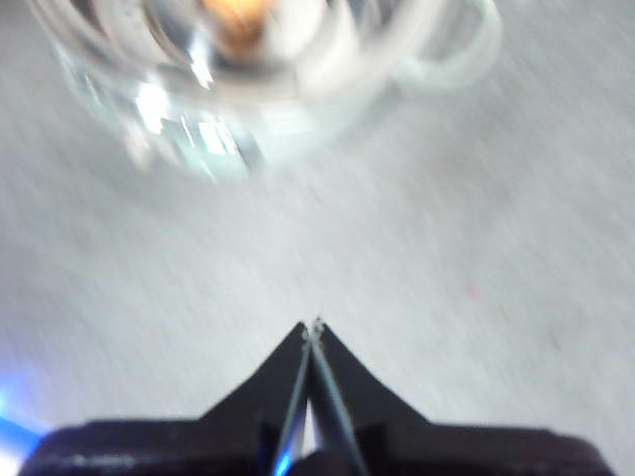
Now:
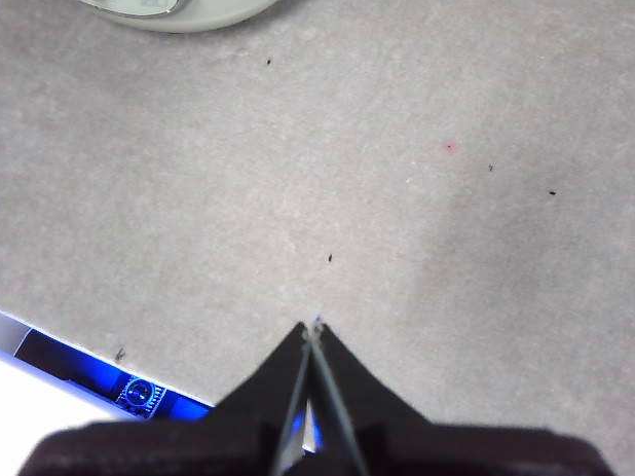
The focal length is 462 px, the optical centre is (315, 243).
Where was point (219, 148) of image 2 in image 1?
[256, 278]
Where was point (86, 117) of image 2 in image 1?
[126, 237]
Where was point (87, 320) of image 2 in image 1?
hidden
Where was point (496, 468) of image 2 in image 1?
on the gripper
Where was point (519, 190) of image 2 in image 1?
[528, 339]
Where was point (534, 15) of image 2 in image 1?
[571, 164]
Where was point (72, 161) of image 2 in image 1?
[110, 283]
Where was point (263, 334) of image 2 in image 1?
hidden
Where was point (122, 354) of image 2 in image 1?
hidden
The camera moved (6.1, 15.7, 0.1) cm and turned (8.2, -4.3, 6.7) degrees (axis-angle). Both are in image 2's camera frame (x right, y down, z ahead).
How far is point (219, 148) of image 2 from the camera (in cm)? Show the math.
In image 1: (256, 278)
Lens distortion: small
Corrected for the turn = (256, 278) rotated by (-8.2, 4.3, -6.7) degrees = (298, 350)
Parallax in y = 350 - 148 = 202 px
Pixels from centre = 350 - 243 = 107 px
Depth = (focal length * move down - pixels from centre * move ahead) / parallax = (462 * 15.7 - 107 * 0.1) / 202 = (7253.4 - 10.7) / 202 = 7242.7 / 202 = 35.9 cm
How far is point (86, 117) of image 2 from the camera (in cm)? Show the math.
In image 1: (126, 237)
Lens distortion: small
Corrected for the turn = (126, 237) rotated by (-8.2, 4.3, -6.7) degrees = (168, 322)
Parallax in y = 322 - 117 = 205 px
Pixels from centre = 322 - 243 = 79 px
Depth = (focal length * move down - pixels from centre * move ahead) / parallax = (462 * 15.7 - 79 * 0.1) / 205 = (7253.4 - 7.9) / 205 = 7245.5 / 205 = 35.3 cm
